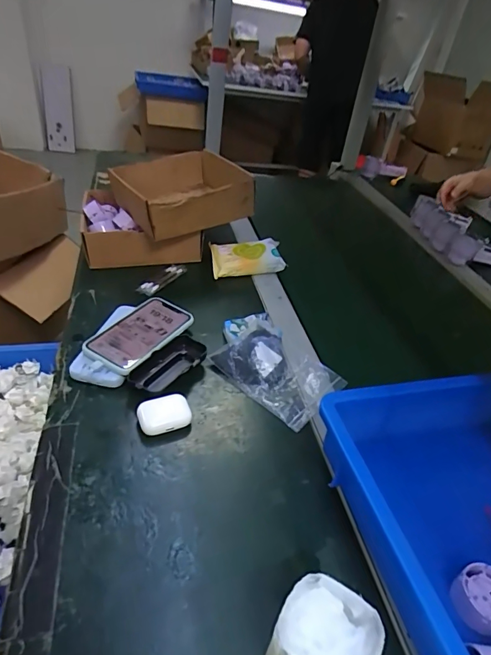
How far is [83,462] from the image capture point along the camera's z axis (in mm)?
440

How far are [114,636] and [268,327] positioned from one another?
0.405m

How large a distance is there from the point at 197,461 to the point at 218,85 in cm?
120.3

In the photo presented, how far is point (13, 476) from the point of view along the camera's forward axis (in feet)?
2.011

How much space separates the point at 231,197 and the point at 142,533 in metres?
0.537

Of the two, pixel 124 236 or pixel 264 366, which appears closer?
pixel 264 366

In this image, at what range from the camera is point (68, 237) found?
60.32 inches

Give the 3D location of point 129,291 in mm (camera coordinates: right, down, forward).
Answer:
(-192, -59, 699)

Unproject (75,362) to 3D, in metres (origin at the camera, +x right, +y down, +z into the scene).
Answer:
(-0.215, 0.045, 0.532)

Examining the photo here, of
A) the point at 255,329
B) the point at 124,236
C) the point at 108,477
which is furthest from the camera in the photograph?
the point at 124,236

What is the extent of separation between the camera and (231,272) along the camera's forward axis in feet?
2.477

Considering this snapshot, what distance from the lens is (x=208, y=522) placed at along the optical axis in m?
0.401

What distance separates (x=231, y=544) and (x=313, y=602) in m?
0.103

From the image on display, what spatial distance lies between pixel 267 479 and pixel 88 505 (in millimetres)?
180

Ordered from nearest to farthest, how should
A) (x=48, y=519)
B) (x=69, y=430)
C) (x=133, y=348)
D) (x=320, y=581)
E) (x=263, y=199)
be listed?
(x=320, y=581) < (x=48, y=519) < (x=69, y=430) < (x=133, y=348) < (x=263, y=199)

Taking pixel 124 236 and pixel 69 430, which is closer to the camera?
pixel 69 430

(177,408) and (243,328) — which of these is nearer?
(177,408)

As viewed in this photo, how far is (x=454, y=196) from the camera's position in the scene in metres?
1.230

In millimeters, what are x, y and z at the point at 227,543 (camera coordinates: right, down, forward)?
(-17, 199, 386)

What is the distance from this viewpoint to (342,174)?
140.7cm

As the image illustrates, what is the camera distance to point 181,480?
439 millimetres

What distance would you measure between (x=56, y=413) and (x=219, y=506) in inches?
8.71

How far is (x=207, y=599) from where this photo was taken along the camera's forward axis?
1.147 feet
